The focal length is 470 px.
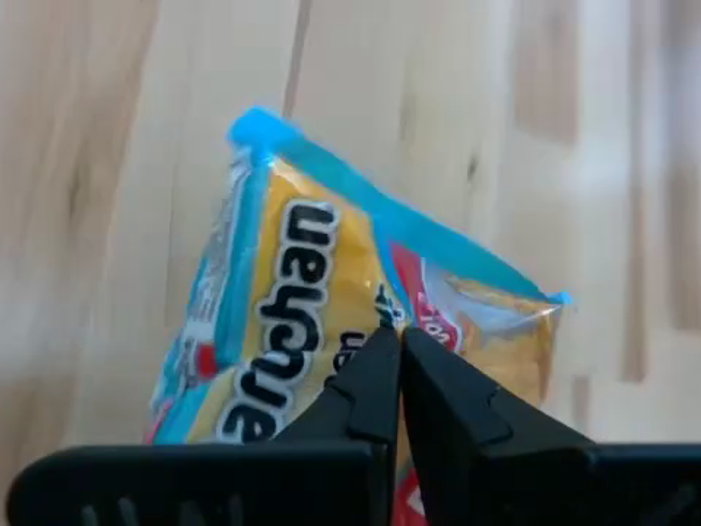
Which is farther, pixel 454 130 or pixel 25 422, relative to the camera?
pixel 454 130

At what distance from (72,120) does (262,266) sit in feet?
0.23

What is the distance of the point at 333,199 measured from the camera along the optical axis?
12.1cm

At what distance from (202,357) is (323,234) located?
0.04m

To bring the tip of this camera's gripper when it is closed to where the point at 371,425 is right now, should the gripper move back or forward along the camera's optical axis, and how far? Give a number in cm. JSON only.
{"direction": "back", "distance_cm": 4.7}

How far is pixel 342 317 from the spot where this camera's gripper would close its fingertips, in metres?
0.01

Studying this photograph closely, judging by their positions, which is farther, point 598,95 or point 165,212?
point 598,95

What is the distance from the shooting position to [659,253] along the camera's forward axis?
22.1 cm

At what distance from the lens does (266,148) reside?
0.402 ft

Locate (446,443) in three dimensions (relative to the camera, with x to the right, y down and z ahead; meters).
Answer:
(0.014, 0.027, 0.070)

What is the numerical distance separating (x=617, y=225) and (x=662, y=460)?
0.671 feet

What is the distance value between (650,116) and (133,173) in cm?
24.0

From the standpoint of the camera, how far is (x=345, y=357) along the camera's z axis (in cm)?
10.7

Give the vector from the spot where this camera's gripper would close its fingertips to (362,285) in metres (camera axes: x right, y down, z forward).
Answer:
(-0.008, -0.015, 0.005)

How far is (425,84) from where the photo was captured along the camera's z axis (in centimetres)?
18.0

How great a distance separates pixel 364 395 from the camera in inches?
2.80

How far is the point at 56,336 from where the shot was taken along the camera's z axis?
12.0 cm

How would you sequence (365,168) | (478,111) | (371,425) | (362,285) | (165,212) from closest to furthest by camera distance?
(371,425) < (362,285) < (165,212) < (365,168) < (478,111)

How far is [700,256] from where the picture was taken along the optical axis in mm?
234

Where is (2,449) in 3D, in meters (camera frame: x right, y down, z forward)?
(-0.083, 0.044, 0.112)

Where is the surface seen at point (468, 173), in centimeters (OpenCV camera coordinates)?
(4.5, -3.4, 18.1)

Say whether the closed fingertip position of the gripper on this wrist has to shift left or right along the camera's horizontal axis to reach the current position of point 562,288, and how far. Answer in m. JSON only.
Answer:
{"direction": "right", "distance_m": 0.076}

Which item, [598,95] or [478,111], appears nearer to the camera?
[478,111]

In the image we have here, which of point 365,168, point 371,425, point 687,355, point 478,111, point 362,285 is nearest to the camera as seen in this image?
point 371,425

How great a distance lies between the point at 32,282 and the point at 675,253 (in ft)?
0.86

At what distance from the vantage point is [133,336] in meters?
0.13
